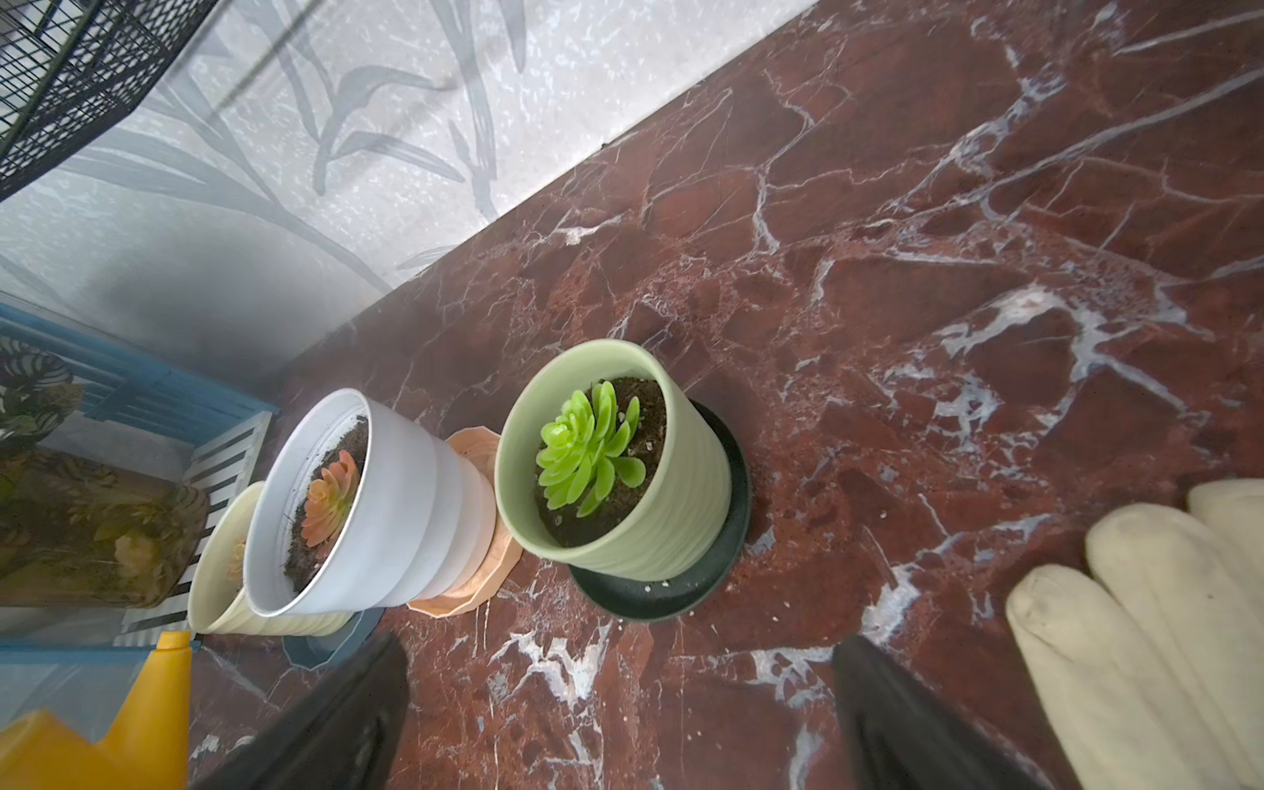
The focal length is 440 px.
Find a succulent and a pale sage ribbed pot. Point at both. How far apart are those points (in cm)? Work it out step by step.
Succulent: pixel (581, 456), depth ≈ 21.5 cm
Pale sage ribbed pot: pixel (673, 522), depth ≈ 19.9 cm
Offset across the image ≈ 5.0 cm
Depth offset = 21.5 − 19.9 = 1.6 cm
Distance = √(offset across the image² + depth offset²) = √(5.0² + 1.6²) = 5.2 cm
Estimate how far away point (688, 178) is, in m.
0.39
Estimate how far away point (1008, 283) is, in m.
0.23
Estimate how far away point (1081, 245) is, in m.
0.22
